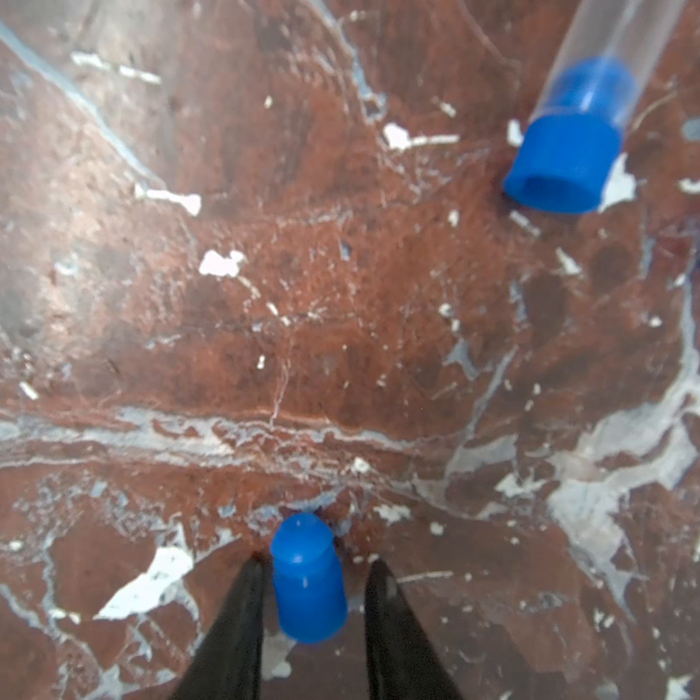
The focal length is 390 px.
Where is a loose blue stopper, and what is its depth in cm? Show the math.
Pixel: (307, 585)
Endpoints: (273, 583), (342, 572)
Size in the image = √((342 - 273)² + (583 - 572)²) = 70 px
True size ≈ 1.6 cm
Depth = focal length × true size / size in the image = 390 × 1.6 / 70 = 8.9 cm
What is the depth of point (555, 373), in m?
0.091
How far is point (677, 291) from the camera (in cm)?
8.8
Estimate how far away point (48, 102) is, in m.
0.070
